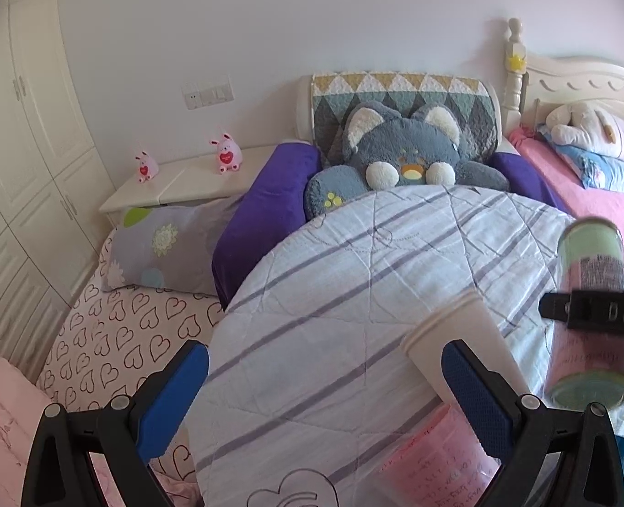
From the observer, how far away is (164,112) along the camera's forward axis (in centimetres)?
116.9

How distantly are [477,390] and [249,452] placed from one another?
0.17 metres

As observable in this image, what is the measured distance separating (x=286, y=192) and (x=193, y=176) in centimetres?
66.0

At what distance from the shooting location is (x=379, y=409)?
7.21 inches

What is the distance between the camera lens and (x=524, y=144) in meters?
0.82

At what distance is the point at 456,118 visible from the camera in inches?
31.52

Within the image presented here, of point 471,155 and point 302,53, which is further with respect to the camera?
point 302,53

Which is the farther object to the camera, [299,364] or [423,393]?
[299,364]

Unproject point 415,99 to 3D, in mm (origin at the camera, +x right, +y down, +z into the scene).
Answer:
(349, -531, 817)

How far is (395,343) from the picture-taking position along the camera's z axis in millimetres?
222

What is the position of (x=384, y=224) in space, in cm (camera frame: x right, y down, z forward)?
(8.8, -3.5, 33.5)

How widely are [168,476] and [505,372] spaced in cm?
71.0

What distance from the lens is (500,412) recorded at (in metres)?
0.06

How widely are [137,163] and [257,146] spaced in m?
0.67

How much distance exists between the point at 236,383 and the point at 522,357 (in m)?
0.25

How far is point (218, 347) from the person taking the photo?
0.811 feet

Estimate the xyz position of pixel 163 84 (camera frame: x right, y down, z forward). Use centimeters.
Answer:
(-73.6, -83.0, 105.8)

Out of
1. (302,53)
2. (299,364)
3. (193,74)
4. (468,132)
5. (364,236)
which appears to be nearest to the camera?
(299,364)

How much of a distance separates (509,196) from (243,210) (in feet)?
1.87

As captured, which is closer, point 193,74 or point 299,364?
point 299,364

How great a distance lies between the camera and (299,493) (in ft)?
0.47

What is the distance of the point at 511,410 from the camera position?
57mm

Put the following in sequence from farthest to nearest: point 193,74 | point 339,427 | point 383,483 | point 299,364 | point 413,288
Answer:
point 193,74 → point 413,288 → point 299,364 → point 339,427 → point 383,483
